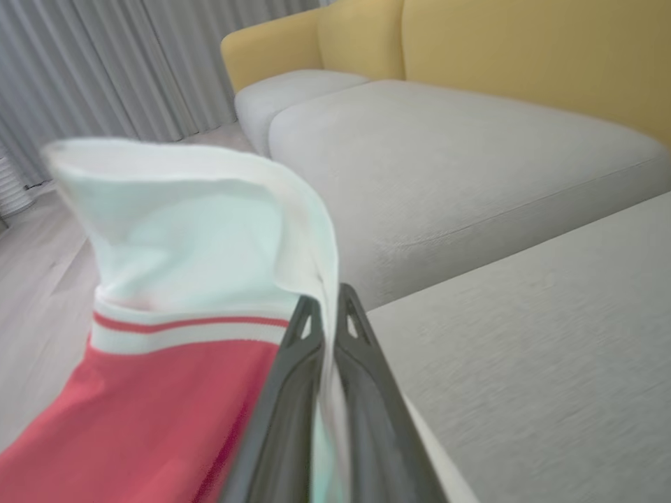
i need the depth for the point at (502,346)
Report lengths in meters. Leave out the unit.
0.251
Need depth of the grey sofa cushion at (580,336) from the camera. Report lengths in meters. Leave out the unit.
0.242
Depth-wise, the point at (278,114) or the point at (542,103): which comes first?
point at (542,103)
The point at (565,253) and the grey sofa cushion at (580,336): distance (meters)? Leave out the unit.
0.113
